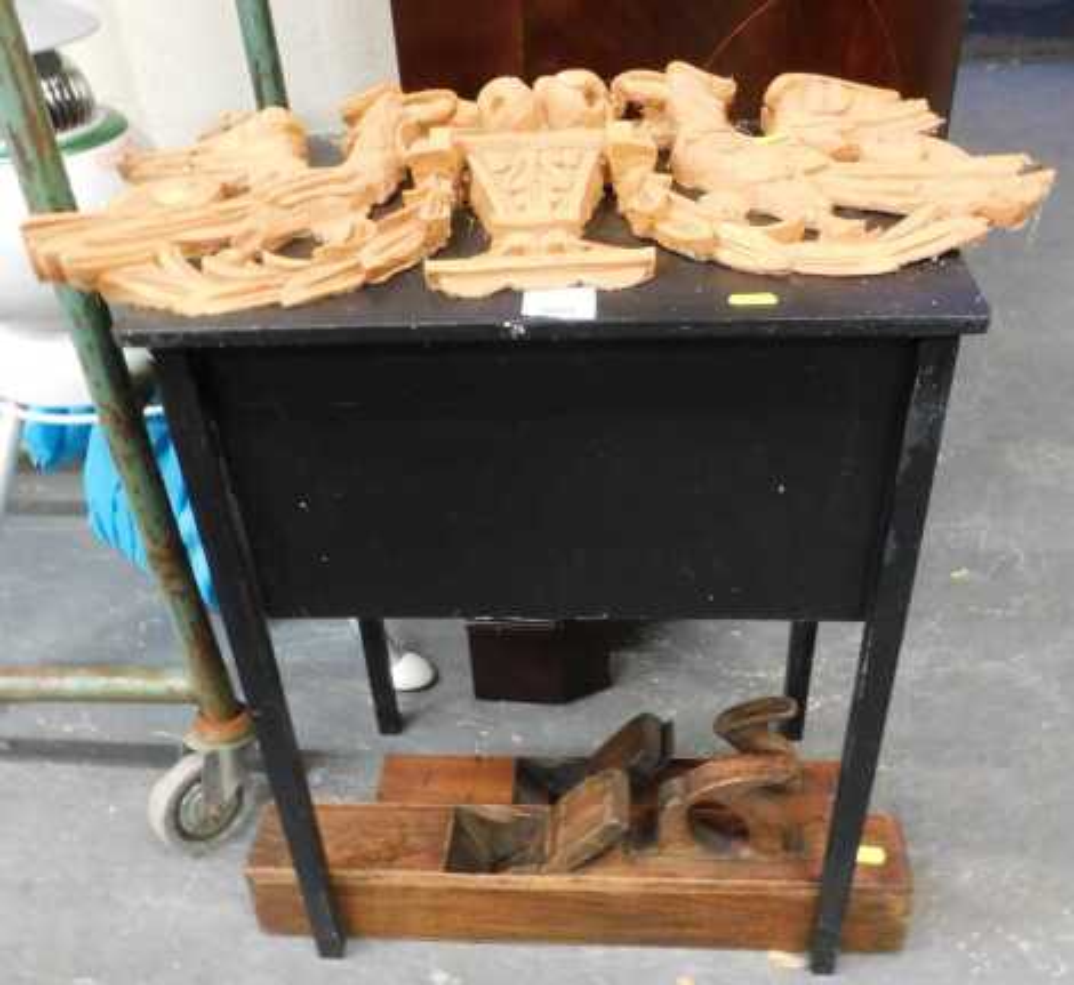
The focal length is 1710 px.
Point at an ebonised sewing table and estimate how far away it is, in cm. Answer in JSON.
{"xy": [570, 476], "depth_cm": 109.1}
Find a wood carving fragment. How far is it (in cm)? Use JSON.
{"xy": [535, 190], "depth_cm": 109.5}
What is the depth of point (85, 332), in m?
1.182
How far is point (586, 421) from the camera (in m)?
1.068
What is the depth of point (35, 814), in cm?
149.1
